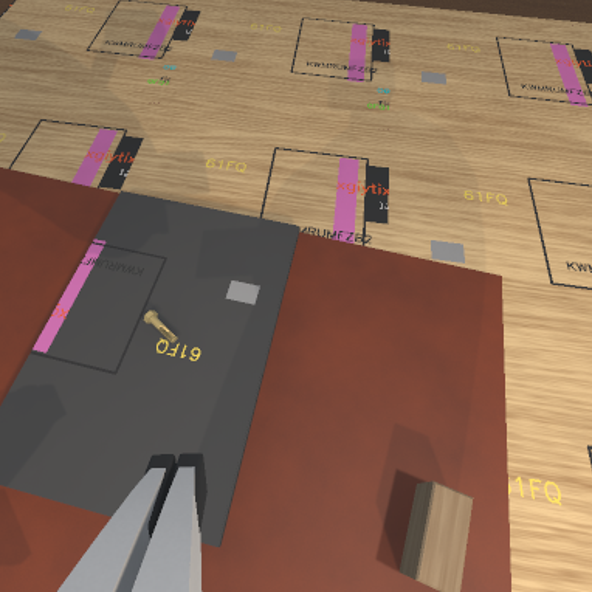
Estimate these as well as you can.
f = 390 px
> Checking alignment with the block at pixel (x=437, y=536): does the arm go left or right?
I'd say right.
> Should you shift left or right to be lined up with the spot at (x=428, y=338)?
Right.
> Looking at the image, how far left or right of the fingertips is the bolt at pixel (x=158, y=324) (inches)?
From here, 1.8 inches left.
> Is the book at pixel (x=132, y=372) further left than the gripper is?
Yes
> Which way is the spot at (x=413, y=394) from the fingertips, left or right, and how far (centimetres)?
11.9 centimetres right, approximately.
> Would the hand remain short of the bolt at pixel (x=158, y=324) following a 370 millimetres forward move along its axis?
No
